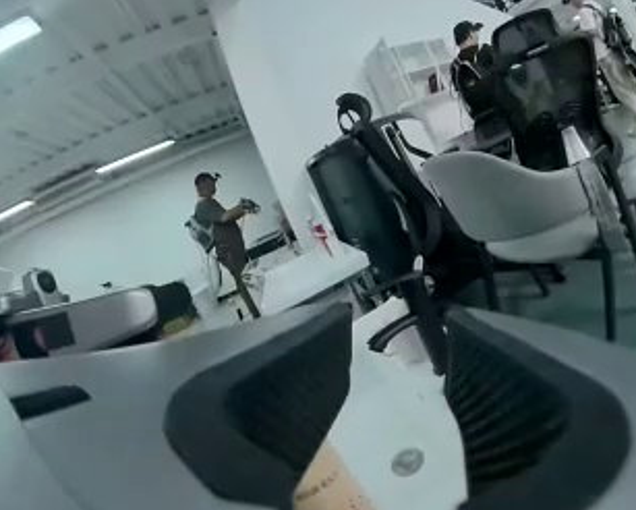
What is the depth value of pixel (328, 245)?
About 1.545 m from the camera.
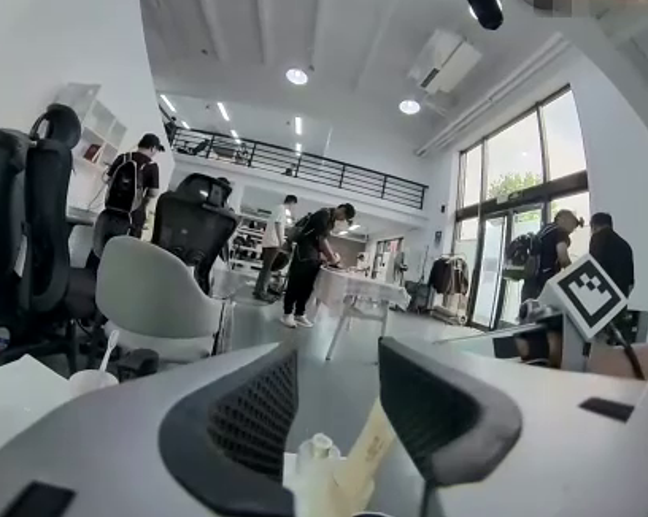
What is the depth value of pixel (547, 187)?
About 2.775 m from the camera.
